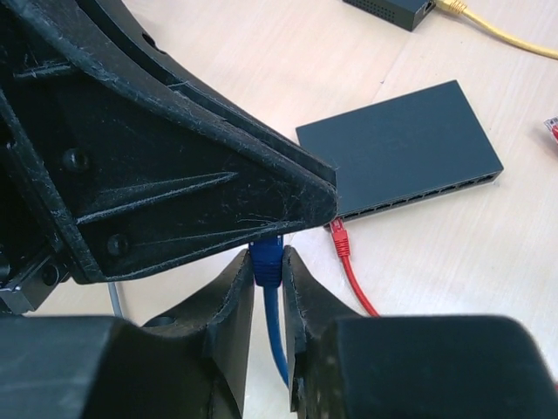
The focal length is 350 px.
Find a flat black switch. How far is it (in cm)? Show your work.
Pixel: (401, 148)
Edge pixels: (385, 101), (415, 201)
Size in pixels = √((415 - 385)² + (201 - 101)²) = 104 px
Physical size ≈ 10.0 cm
Depth = focal length · physical size / size in pixels = 350 · 10.0 / 104 = 33.7 cm
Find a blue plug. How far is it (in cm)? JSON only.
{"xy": [267, 264], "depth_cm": 13.1}
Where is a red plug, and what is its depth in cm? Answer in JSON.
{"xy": [338, 234], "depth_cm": 30.0}
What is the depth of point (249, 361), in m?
0.292
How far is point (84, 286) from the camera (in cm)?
34.6
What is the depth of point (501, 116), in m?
0.326
